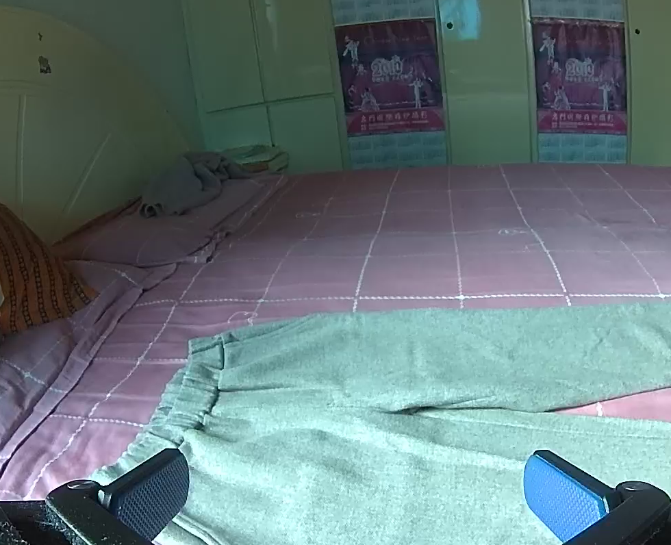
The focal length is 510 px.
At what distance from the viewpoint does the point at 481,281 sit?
742 millimetres

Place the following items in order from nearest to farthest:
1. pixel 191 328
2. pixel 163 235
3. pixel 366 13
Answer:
pixel 191 328, pixel 163 235, pixel 366 13

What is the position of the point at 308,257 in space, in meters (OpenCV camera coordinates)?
(-0.049, -0.027, 0.941)

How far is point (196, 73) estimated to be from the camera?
1.89m

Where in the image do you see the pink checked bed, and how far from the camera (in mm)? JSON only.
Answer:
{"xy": [496, 228], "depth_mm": 945}

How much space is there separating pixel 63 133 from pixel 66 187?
0.14 meters

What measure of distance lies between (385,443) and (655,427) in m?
0.26

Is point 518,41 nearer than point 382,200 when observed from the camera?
No

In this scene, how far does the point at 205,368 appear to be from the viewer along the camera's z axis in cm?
62.8

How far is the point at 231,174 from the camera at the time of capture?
1582 mm

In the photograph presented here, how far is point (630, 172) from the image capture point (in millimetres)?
1242

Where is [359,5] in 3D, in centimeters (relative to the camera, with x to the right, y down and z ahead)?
(7.8, -101.3, 174.8)

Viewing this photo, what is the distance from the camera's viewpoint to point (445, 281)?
76.3cm

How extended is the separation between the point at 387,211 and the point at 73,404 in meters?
0.77

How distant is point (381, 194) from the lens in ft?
4.17

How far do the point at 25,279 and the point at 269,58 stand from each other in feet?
4.64

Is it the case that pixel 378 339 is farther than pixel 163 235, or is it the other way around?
pixel 163 235

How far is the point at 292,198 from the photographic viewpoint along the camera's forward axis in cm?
135.7
